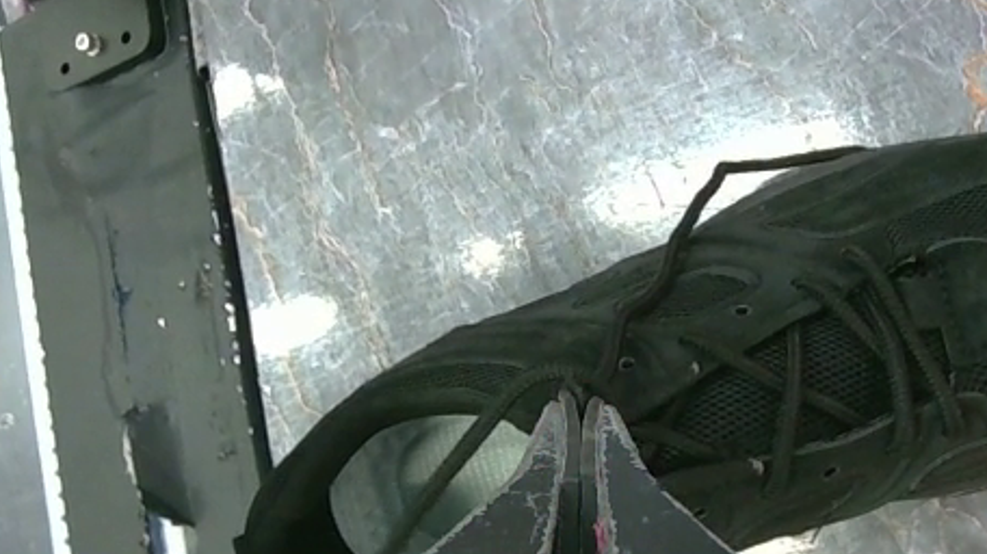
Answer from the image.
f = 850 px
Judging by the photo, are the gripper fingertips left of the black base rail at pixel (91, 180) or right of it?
Right.
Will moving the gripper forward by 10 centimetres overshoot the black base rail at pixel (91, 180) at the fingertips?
No.
